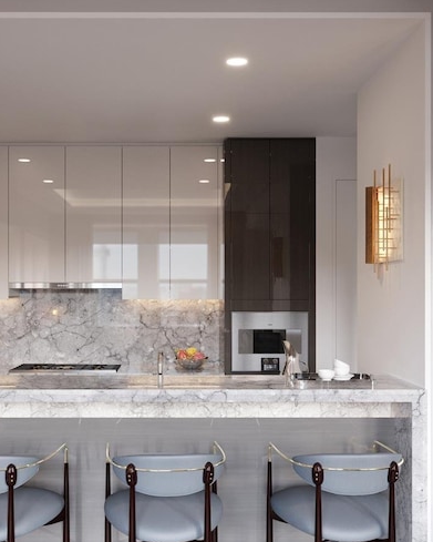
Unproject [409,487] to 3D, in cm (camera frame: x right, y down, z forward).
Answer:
(84, 94, 300)

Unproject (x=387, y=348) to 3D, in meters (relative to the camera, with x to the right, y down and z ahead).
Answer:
(0.85, 0.39, 3.47)

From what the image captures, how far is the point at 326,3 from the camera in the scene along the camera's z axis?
10.1ft

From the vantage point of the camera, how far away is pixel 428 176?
120 inches

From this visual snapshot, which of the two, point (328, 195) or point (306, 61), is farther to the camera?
point (328, 195)

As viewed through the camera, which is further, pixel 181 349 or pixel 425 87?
pixel 181 349

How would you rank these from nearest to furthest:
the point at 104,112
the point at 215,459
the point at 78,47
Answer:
the point at 215,459 → the point at 78,47 → the point at 104,112

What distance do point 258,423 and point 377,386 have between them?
555mm

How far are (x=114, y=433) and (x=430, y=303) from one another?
1510 mm

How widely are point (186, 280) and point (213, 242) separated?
37 centimetres

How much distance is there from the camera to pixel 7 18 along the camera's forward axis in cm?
299

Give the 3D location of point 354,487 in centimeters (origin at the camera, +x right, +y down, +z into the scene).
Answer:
(53, 82, 261)

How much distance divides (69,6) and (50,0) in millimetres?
84

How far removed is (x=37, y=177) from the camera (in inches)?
211

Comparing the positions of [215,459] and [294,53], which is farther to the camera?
[294,53]

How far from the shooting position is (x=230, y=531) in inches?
123

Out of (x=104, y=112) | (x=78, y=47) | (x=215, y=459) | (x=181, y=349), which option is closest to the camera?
(x=215, y=459)

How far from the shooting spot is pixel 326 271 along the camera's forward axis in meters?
5.30

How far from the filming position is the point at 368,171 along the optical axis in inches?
152

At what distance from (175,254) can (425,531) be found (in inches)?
119

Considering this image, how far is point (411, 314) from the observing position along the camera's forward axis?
3157 mm

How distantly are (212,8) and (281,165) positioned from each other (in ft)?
7.72

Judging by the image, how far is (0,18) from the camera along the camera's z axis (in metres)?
2.99
